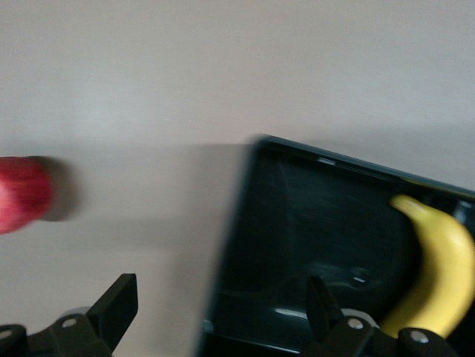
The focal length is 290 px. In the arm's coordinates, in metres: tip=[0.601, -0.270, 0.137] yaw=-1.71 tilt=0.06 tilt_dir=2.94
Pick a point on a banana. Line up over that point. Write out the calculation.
Banana: at (436, 303)
Going straight down, the gripper lands at: (230, 221)
Gap right in the picture: about 0.196 m
Gap up in the picture: about -0.073 m
Picture right, in the arm's axes = (cos(yaw), sin(yaw)) = (cos(-1.71), sin(-1.71)) = (-0.139, -0.990)
Picture up, in the arm's axes = (-sin(yaw), cos(yaw)) = (0.990, -0.139)
Move = gap right * picture right + gap up * picture up = 0.196 * (-0.139, -0.990) + (-0.073) * (0.990, -0.139) = (-0.100, -0.184) m
Target = tip + move = (0.601, -0.270) + (-0.100, -0.184) = (0.501, -0.454) m
Length of the move = sqrt((-0.100)^2 + (-0.184)^2) = 0.209 m
Lined up to begin with (within 0.02 m)? 0.209 >= 0.02, so no
